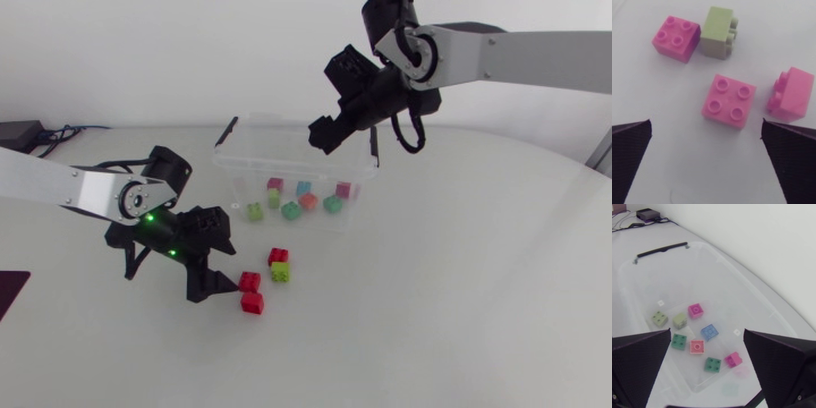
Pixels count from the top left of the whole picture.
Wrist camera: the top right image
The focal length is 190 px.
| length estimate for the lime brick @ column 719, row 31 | 4 cm. |
